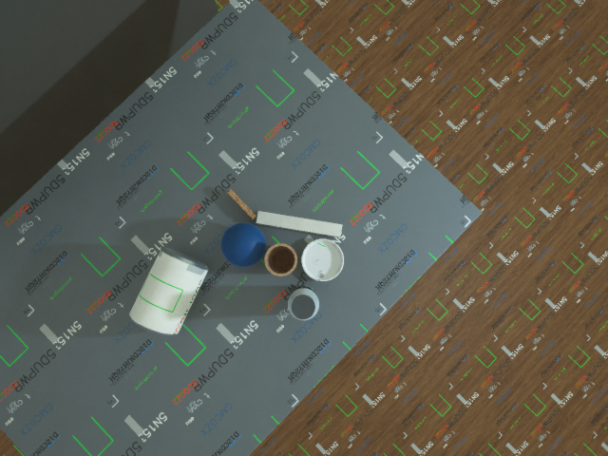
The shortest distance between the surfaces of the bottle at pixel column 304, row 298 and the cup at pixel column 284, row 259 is 2 cm.
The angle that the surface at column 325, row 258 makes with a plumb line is 90°.
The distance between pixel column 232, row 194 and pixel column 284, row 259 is 13 cm.
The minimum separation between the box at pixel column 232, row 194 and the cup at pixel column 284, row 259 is 6 cm.
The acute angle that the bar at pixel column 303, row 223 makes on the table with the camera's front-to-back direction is 79°.
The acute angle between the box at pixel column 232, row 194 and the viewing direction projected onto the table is 43°.
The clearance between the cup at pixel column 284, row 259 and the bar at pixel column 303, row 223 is 3 cm.
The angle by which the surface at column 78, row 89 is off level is 90°.
